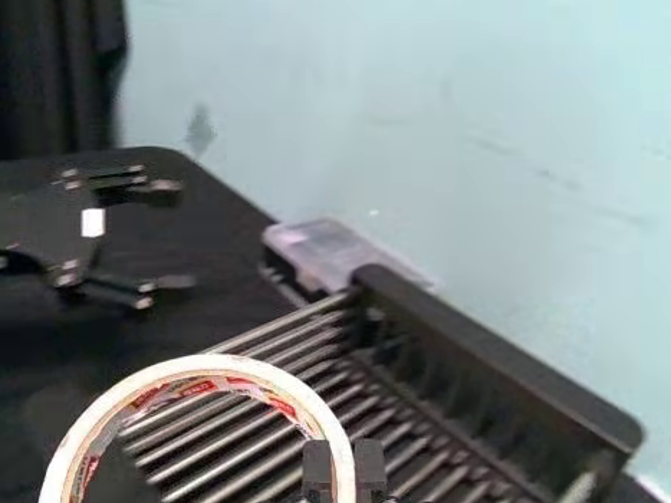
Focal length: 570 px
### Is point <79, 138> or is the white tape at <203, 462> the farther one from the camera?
It would be point <79, 138>.

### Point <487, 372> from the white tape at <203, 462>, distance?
Roughly 0.186 m.

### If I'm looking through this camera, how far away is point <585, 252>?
It's 0.397 m away.

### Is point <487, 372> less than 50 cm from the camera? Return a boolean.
true

